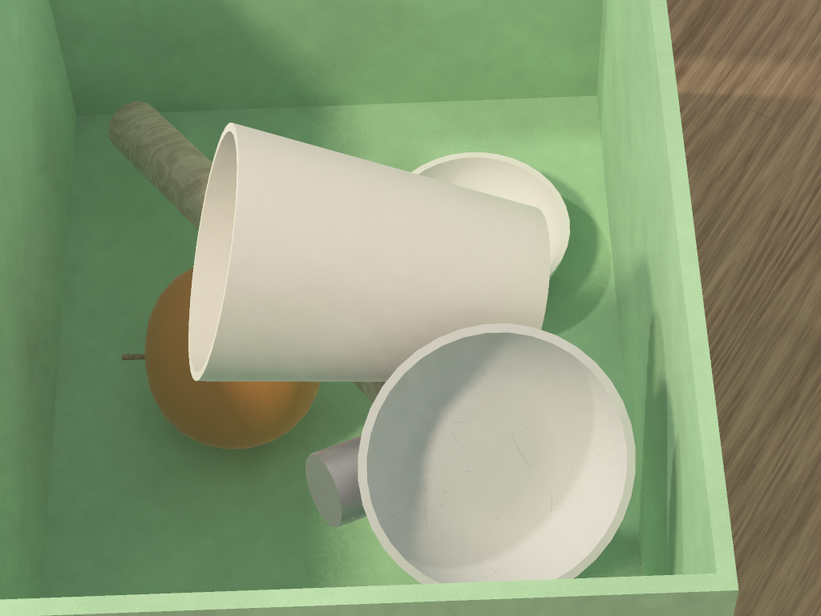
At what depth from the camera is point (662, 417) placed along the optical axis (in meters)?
0.818

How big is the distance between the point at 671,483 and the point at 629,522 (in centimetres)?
14.0

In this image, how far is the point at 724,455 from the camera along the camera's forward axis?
955 millimetres

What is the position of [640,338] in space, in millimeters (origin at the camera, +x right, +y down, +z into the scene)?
(92, 12, 893)

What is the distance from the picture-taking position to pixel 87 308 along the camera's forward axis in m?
1.003

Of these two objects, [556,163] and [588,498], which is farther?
[556,163]

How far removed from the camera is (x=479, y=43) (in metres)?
1.031

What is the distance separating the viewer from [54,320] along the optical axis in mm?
980

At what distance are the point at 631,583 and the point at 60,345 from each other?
0.392m

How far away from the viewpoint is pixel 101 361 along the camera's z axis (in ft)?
3.237

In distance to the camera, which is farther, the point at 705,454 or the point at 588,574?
the point at 588,574

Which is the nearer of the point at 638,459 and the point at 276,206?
the point at 276,206

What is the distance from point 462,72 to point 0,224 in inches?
10.66

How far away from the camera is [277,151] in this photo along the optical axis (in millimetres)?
758

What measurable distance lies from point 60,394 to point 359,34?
0.699 ft

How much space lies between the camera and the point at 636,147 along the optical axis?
0.877 metres

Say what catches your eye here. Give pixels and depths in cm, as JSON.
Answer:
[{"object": "bowl", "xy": [496, 458], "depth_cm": 77.4}]

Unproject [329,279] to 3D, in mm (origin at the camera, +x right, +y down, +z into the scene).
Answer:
(-27, -9, 747)
